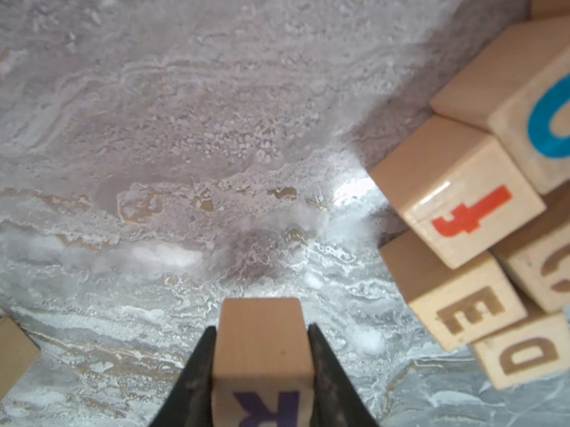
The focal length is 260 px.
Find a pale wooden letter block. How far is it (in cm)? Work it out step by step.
Pixel: (262, 369)
Edges: (213, 362), (312, 362)
Size in the image = 312 - 213 = 99 px
Real size: about 2.9 cm
Depth = focal length * real size / size in the image = 260 * 2.9 / 99 = 7.6 cm
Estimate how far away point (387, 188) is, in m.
0.09
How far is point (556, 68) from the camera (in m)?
0.06
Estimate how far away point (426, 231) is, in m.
0.08
